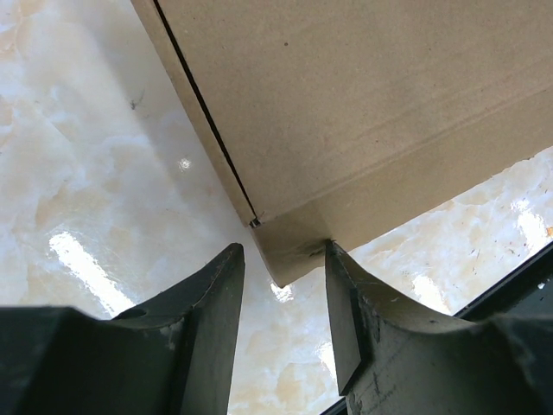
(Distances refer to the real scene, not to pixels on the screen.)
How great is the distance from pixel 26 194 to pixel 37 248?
25 millimetres

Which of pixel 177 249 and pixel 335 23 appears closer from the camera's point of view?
pixel 335 23

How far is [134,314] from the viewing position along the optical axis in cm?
7.3

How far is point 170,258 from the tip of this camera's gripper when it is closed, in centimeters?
5.8

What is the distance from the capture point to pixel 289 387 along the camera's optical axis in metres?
0.19

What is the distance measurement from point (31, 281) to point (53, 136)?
68 millimetres

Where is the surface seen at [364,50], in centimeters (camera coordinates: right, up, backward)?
(2.9, 5.4, -11.6)

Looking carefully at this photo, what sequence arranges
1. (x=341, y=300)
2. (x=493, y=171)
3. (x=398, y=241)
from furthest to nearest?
(x=398, y=241), (x=493, y=171), (x=341, y=300)

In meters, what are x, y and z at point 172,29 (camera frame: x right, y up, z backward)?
(-0.034, 0.056, -0.105)

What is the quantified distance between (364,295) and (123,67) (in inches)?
5.47

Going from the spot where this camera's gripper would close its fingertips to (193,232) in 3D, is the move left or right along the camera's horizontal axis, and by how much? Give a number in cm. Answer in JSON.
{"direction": "left", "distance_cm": 4.4}

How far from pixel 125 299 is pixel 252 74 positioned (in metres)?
0.12

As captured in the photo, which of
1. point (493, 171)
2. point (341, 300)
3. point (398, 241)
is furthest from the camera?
point (398, 241)

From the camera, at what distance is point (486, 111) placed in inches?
5.14

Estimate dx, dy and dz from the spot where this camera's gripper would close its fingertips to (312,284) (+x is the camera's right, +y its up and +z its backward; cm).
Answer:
(1.6, -2.3, -3.5)

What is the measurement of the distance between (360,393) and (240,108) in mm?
90

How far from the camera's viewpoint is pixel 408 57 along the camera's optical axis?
0.12 meters

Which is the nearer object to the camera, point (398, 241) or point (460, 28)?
point (460, 28)

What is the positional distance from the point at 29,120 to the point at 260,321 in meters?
0.14

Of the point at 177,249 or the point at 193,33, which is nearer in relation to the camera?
the point at 193,33

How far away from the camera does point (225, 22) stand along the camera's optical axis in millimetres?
106

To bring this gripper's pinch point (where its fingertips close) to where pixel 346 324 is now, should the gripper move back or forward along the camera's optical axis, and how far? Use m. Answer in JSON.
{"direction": "back", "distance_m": 0.051}

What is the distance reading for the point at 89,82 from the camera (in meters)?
0.15

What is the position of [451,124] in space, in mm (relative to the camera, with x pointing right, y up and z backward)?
(65, 32, -128)

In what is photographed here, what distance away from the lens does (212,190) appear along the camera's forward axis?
6.50 inches

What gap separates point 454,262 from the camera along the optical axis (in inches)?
7.92

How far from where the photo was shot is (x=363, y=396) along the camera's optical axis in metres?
0.08
